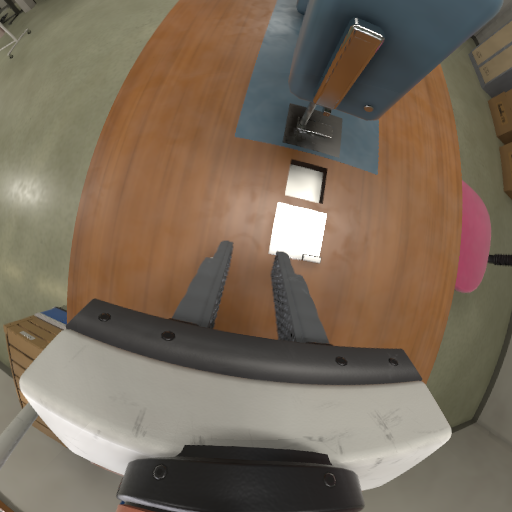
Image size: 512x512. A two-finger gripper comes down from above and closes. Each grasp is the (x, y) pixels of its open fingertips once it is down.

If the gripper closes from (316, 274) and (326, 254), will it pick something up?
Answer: No

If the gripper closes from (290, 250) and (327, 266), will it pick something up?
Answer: Yes

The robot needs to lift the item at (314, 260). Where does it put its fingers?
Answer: [[305, 272], [313, 244]]

